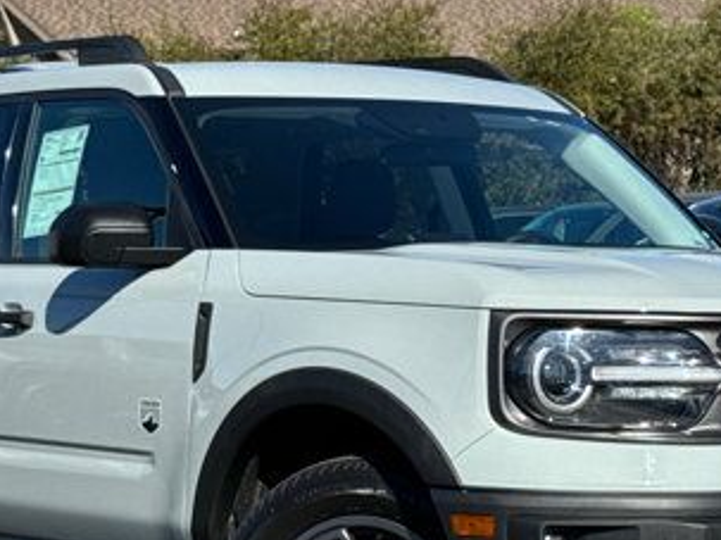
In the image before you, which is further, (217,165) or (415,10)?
(415,10)

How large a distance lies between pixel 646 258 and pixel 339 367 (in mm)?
878

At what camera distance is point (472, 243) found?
22.8 feet

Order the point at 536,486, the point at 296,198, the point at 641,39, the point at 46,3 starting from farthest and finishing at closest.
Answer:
the point at 46,3 → the point at 641,39 → the point at 296,198 → the point at 536,486

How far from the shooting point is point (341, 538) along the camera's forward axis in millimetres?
6332

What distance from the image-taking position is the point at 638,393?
19.2ft

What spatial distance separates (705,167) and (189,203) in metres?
42.7

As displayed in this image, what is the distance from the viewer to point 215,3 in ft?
201

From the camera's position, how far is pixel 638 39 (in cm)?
4872

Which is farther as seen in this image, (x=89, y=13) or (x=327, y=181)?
(x=89, y=13)

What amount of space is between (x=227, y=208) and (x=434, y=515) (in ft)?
4.04

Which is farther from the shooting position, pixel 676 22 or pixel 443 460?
pixel 676 22

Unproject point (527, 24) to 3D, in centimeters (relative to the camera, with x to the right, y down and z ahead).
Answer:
(365, -537, 5621)

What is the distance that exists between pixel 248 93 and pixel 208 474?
4.03 ft

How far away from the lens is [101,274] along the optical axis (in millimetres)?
7088

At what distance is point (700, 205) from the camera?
26.9 metres

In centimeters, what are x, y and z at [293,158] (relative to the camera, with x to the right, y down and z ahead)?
(-19, -31, 714)

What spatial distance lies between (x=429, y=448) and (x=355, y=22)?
155 feet

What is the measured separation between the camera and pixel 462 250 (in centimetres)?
664

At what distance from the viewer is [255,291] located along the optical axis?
6608mm

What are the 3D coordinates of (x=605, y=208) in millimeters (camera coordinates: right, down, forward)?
(729, -184, 7599)

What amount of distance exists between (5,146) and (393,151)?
1.26 meters

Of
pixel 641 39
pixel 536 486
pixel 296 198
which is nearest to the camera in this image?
pixel 536 486
